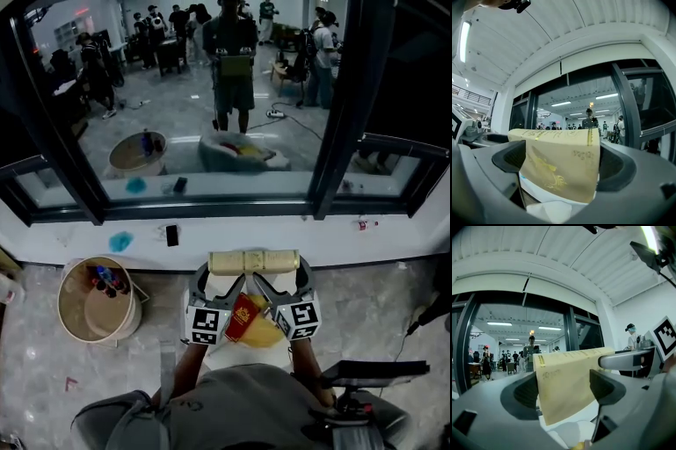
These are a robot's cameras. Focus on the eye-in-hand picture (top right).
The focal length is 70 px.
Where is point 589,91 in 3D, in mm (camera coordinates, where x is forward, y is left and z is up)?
(2961, -1224, 957)

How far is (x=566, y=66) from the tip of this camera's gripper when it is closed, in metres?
1.187

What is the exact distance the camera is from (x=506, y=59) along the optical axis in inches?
41.35

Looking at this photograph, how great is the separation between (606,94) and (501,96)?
4.714 metres

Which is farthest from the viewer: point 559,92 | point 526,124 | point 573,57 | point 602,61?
point 559,92

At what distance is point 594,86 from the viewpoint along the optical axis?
100.39 inches

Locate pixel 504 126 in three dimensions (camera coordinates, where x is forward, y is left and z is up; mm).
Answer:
(1398, 1650, -412)

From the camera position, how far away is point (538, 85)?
47.48 inches

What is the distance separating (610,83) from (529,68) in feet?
9.571

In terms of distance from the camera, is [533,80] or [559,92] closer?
[533,80]

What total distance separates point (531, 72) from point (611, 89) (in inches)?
132.74

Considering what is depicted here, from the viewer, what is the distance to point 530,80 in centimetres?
140.6

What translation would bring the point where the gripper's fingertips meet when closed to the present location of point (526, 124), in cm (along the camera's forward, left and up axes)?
(106.3, 73.1, -20.3)

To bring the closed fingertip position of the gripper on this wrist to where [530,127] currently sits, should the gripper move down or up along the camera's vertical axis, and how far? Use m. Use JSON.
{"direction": "down", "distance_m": 0.276}

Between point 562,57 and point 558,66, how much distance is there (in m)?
0.214

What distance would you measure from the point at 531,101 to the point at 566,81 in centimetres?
87.3

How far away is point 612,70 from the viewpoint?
2.433 feet

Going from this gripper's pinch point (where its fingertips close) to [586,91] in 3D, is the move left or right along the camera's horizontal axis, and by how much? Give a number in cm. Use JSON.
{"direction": "right", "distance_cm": 105.3}

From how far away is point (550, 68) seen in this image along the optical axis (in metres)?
1.169

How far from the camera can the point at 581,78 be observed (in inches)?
45.27

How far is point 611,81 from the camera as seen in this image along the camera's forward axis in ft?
7.109

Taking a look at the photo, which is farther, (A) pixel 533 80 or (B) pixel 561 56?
(A) pixel 533 80

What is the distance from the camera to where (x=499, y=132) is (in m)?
1.338

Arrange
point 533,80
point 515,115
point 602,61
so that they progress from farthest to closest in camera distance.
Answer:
point 515,115 → point 533,80 → point 602,61

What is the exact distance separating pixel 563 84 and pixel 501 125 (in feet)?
6.383

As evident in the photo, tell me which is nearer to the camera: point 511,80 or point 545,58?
point 545,58

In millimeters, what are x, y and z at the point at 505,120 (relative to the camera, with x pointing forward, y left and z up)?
(1451, 1642, -255)
